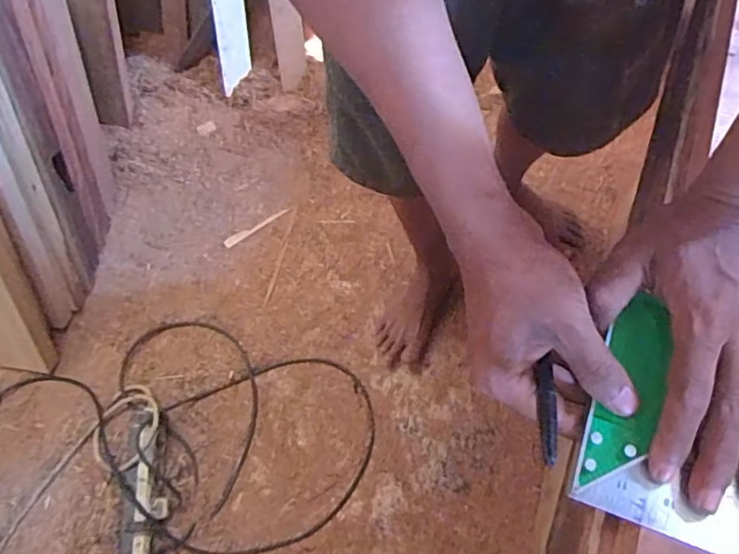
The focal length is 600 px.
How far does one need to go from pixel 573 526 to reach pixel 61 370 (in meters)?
1.022

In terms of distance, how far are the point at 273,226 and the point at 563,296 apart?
97.0 centimetres

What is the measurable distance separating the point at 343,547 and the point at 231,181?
2.447ft

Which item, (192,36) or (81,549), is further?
(192,36)

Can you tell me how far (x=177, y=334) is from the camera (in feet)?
3.751

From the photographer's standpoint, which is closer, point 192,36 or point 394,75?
point 394,75

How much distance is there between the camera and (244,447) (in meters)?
1.063

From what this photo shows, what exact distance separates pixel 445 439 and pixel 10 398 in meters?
0.794

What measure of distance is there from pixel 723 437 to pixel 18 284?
1.046 meters

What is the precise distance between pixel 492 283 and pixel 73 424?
3.323 ft

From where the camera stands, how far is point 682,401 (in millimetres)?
302

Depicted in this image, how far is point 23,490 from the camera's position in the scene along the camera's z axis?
1056 millimetres

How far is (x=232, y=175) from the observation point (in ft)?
4.194

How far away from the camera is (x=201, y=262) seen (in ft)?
3.957

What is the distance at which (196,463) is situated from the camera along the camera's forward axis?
105.1 cm

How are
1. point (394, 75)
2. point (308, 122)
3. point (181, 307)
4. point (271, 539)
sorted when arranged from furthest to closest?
1. point (308, 122)
2. point (181, 307)
3. point (271, 539)
4. point (394, 75)

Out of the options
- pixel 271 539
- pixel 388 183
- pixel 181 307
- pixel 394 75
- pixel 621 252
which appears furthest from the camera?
pixel 181 307

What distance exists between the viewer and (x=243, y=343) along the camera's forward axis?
1.124 m

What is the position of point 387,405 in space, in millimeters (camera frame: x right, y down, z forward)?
(32, 230, 1076)

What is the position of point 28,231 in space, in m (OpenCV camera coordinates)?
(-0.559, -0.076, 1.001)

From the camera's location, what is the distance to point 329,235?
1.203m

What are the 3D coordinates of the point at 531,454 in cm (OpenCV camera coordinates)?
(27.7, 30.2, 101.9)

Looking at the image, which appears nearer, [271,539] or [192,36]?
[271,539]
